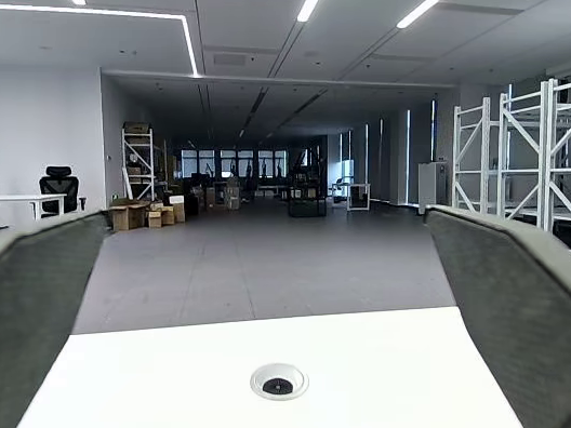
Estimate the camera's range to the spot at pixel (375, 347). Use a full sentence.
Answer:
Seen from the camera, the spot at pixel (375, 347) lies at a depth of 0.435 m.
Is the spot at pixel (12, 372) at less than 0.1 m from the camera?
Answer:
Yes.
distance the spot at pixel (375, 347) and the spot at pixel (12, 372)
Use a full sentence.
Answer:
The vector from the spot at pixel (375, 347) to the spot at pixel (12, 372) has a length of 0.438 m.
Looking at this photo, what's the depth of the spot at pixel (236, 382)? Use a full sentence.
Answer:
Along the camera's viewing axis, the spot at pixel (236, 382) is 0.361 m out.
What's the depth of the spot at pixel (410, 374) in this frame? Use a full sentence.
Answer:
Judging by eye, the spot at pixel (410, 374) is 0.373 m from the camera.
Along the viewing direction, how far away is the spot at pixel (309, 393)? Use a full sentence.
Answer:
The image puts the spot at pixel (309, 393) at a depth of 0.341 m.
